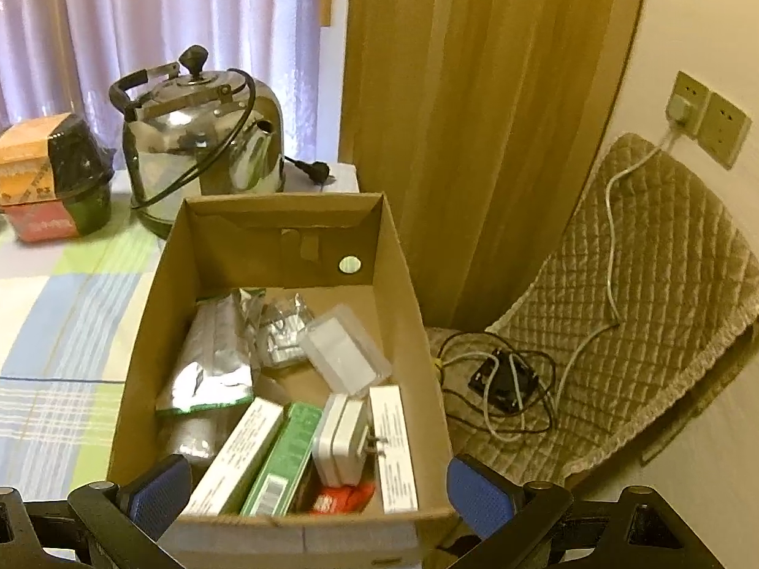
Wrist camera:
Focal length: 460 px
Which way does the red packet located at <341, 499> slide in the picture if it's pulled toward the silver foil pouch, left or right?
left
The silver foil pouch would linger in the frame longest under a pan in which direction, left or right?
left
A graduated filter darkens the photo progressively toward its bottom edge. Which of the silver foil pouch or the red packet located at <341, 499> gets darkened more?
the red packet
